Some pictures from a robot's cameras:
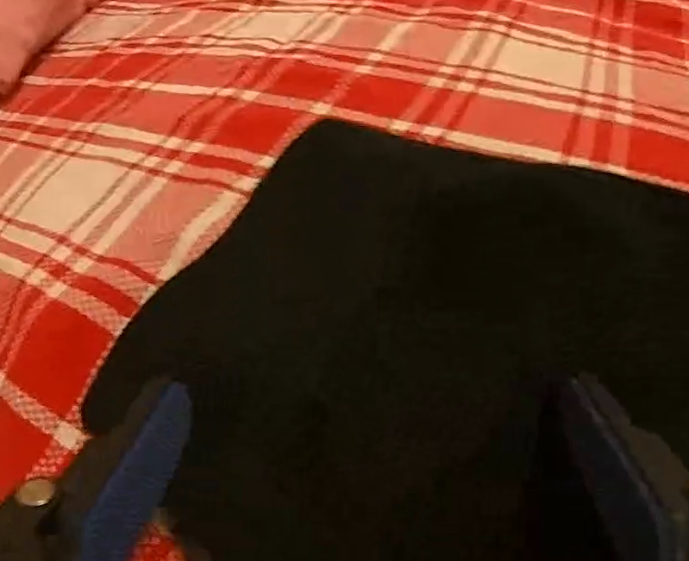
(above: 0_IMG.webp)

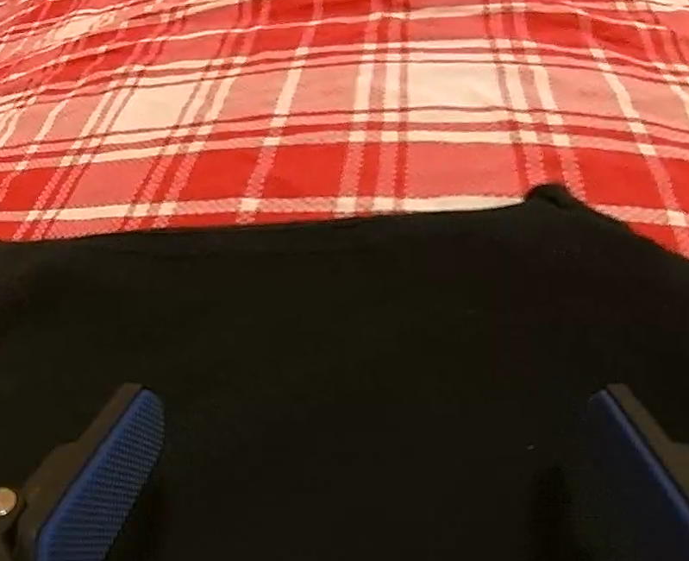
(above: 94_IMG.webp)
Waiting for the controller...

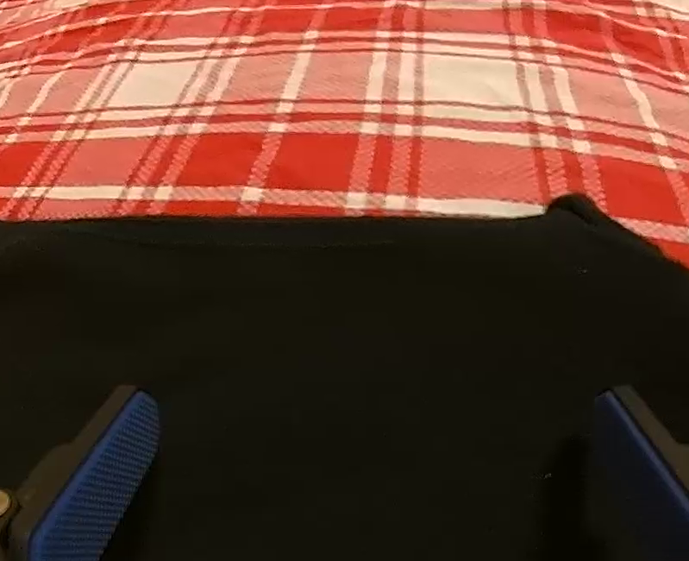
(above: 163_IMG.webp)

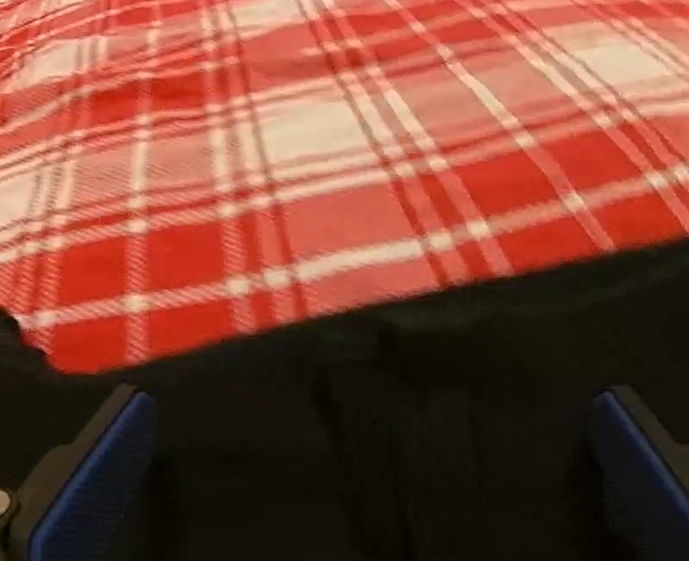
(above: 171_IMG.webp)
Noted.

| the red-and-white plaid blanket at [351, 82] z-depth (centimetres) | 26.2 |
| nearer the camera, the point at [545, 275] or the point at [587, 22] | point at [545, 275] |
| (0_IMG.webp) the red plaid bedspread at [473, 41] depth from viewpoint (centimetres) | 25.7 |
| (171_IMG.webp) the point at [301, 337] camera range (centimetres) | 15.8 |
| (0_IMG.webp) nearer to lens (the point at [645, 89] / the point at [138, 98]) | point at [645, 89] |
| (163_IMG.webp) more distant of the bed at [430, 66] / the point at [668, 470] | bed at [430, 66] |
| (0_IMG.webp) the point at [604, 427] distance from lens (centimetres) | 8.6 |
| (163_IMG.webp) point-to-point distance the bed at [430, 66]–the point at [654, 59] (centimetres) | 13.0 |
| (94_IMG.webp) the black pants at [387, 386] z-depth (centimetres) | 14.0 |
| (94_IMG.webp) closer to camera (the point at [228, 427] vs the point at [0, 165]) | point at [228, 427] |
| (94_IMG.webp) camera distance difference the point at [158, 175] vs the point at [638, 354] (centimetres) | 10.7 |
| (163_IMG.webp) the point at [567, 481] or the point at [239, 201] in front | point at [567, 481] |
